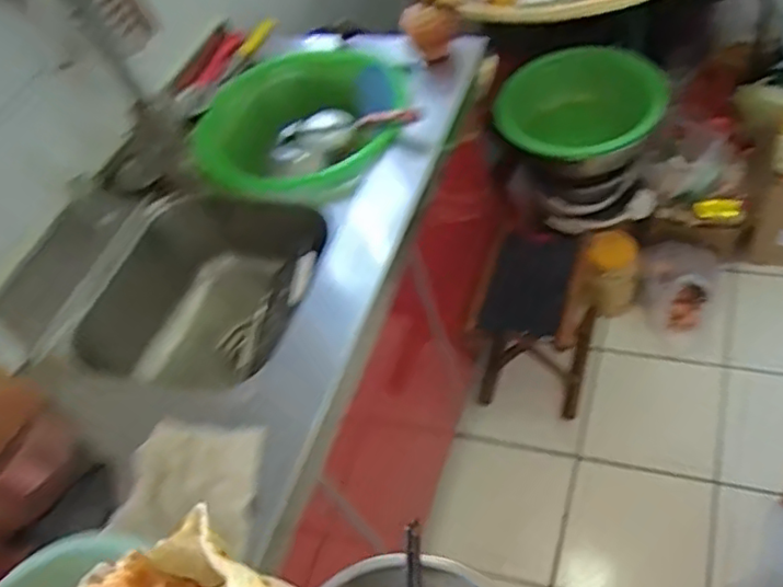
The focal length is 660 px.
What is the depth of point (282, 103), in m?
1.100
